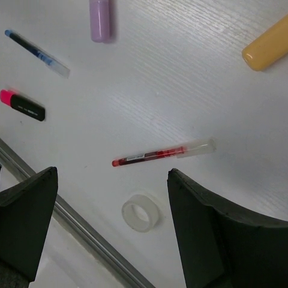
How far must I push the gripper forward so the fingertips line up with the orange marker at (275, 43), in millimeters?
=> around 98 mm
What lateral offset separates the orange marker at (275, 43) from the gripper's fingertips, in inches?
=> right: 5.0 in
